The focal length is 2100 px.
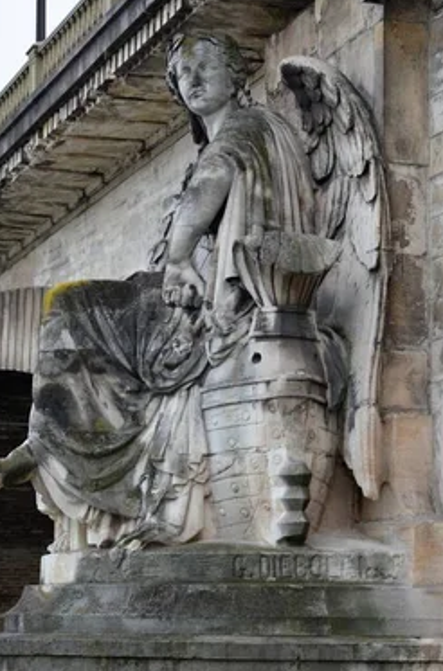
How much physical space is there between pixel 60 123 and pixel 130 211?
3.53 ft

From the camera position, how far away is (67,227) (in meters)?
17.4

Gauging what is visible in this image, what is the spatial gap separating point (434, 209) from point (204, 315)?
1.28 metres

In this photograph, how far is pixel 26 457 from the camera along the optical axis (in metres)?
11.0

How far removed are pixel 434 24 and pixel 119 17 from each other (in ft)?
10.0

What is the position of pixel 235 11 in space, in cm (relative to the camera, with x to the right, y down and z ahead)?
(8, -185, 1204)

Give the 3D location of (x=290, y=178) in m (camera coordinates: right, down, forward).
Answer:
(0.35, -0.79, 10.69)

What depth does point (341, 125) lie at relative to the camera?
10.7 meters

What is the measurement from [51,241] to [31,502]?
11.3m

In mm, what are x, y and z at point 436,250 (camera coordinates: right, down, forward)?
(1065, -419, 10425)

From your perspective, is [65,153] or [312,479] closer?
[312,479]

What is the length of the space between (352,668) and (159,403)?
6.46 ft

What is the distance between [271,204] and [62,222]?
7150mm

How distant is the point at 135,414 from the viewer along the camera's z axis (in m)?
10.9

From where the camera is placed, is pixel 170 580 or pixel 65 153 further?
pixel 65 153

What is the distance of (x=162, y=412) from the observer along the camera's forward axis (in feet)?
35.2

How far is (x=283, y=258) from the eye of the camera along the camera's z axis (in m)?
10.1

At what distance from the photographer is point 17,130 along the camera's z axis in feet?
52.2

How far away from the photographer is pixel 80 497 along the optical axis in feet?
35.4

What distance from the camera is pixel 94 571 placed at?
10.5 meters
